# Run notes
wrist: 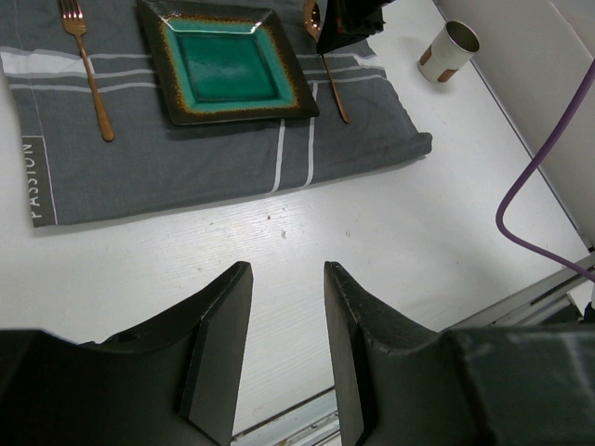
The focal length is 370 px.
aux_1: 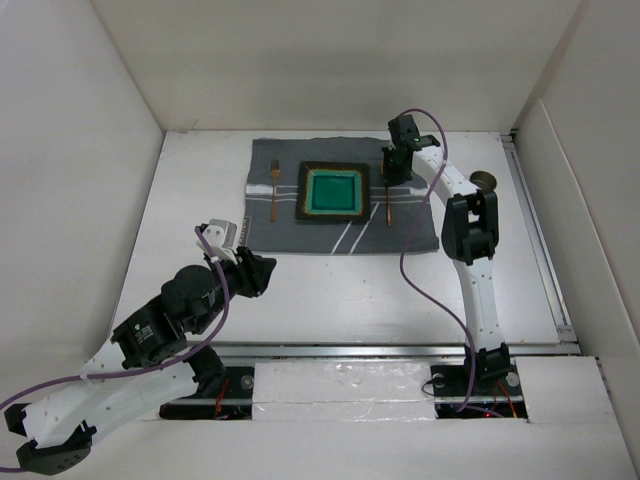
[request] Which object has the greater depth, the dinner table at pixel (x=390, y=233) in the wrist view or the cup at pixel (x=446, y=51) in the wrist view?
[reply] The cup.
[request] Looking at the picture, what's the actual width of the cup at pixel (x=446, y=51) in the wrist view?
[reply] About 6.9cm.
